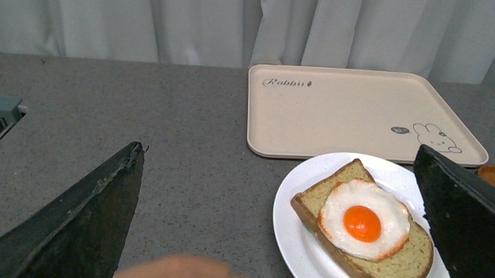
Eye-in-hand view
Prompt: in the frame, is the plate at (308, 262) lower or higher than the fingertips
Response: lower

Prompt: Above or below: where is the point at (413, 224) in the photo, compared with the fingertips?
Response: below

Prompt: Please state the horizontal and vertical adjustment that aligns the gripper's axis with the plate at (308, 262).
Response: 5.5 centimeters right, 25.3 centimeters down

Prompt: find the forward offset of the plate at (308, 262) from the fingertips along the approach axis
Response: 12.4 centimeters

